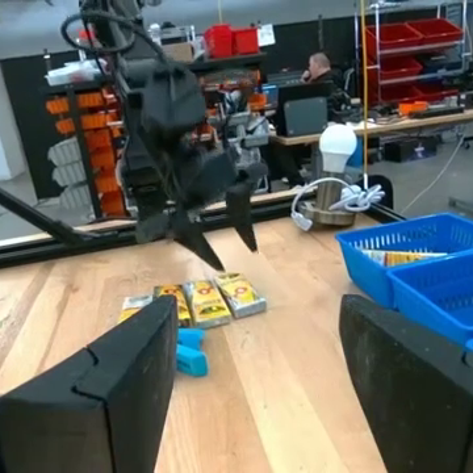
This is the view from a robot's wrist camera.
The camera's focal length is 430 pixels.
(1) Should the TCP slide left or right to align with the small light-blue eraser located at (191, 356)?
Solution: left
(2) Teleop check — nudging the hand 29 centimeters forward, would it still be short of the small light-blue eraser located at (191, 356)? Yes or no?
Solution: no
